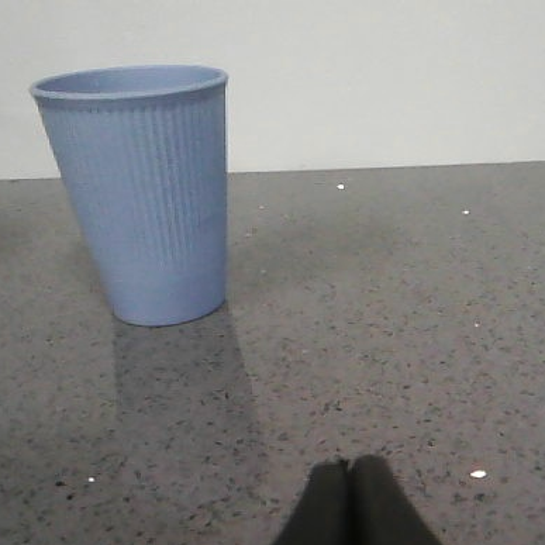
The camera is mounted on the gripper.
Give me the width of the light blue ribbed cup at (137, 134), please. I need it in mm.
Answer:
roughly 65 mm
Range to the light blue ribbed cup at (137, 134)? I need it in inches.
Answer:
roughly 10.6 in
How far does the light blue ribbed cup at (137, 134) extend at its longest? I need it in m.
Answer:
roughly 0.119 m
